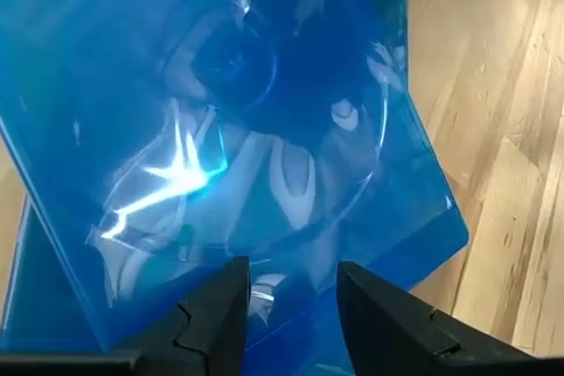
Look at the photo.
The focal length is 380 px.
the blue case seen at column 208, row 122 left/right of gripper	Left
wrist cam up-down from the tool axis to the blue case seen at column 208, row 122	Up by 1.7 inches
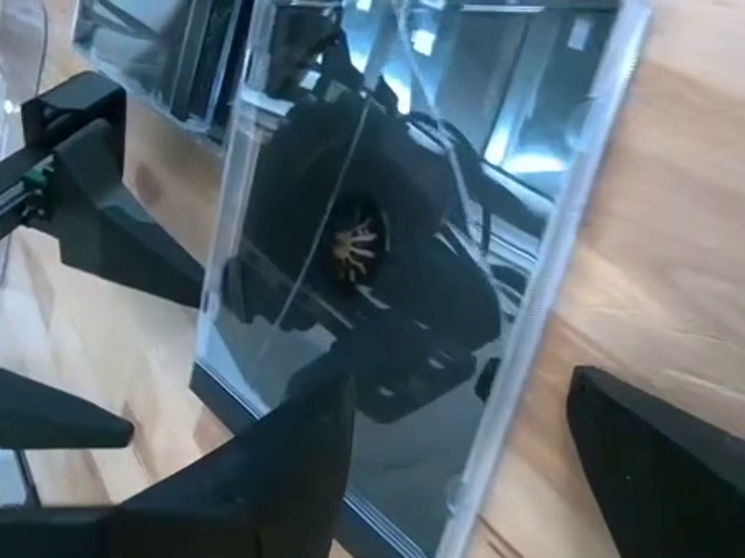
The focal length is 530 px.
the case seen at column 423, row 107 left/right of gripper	Left
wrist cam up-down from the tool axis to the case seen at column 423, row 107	Up by 2.1 inches
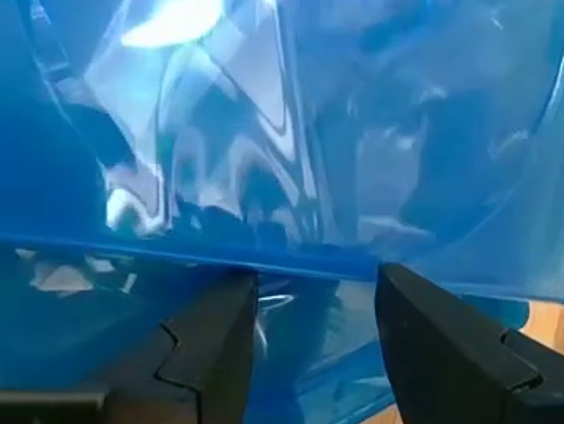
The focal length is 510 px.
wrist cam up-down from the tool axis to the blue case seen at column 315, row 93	Up by 1.5 inches
